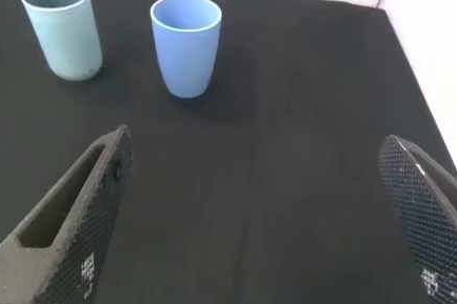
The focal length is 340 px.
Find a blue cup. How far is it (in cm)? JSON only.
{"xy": [185, 44], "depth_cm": 36.3}
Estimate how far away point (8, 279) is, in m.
0.07
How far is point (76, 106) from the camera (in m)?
0.41
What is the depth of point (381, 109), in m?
0.46
